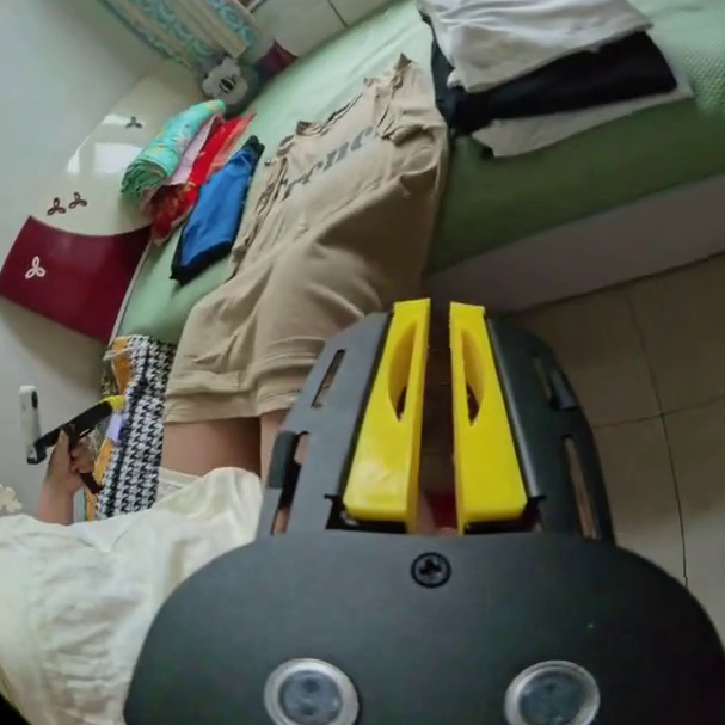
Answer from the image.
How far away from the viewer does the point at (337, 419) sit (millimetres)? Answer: 81 mm.
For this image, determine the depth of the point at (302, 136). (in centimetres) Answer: I'd say 65.8 cm.
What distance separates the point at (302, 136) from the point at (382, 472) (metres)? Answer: approx 0.802 m
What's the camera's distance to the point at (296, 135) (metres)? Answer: That's 0.671 m.
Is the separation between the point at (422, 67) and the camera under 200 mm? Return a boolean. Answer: False
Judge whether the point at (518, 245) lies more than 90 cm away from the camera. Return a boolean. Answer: False
